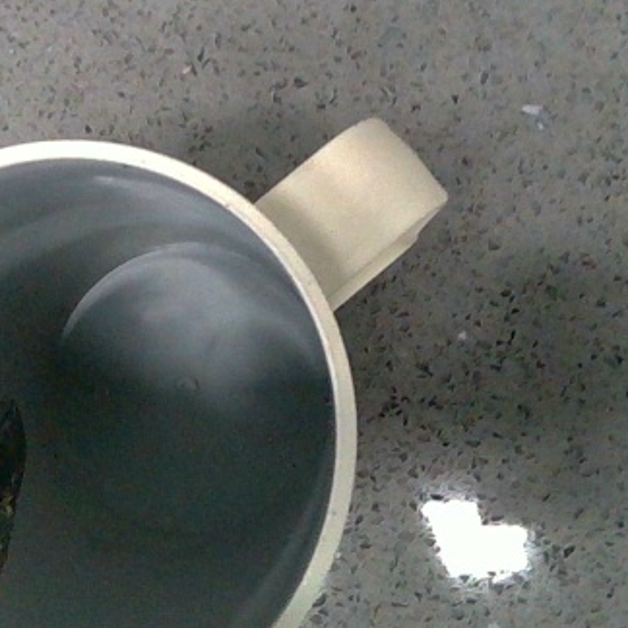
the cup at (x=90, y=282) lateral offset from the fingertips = 5 centimeters to the left.
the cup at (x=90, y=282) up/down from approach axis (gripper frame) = 4 centimeters down.
